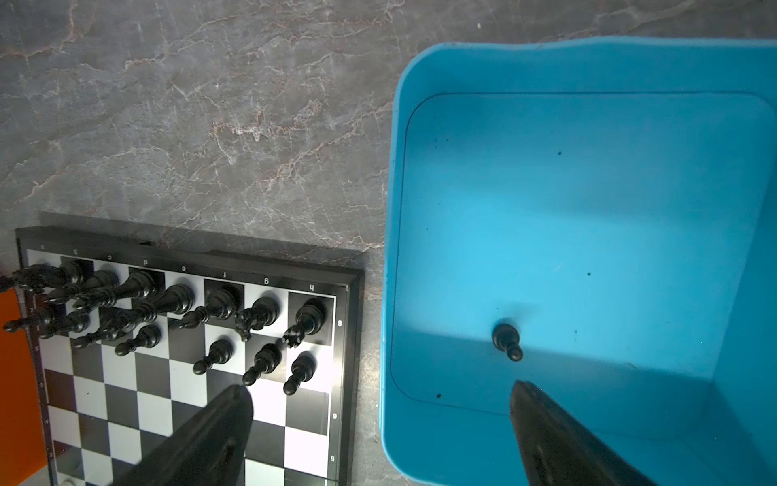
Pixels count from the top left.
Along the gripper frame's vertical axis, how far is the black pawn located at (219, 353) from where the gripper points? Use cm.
5.9 down

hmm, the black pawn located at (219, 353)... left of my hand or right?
left

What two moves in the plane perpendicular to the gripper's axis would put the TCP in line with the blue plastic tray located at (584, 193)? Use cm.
11.6 right, 4.2 up

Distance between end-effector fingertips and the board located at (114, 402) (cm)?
25.8

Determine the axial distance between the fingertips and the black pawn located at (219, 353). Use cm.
7.3

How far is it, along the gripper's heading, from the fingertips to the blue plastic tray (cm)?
8.4

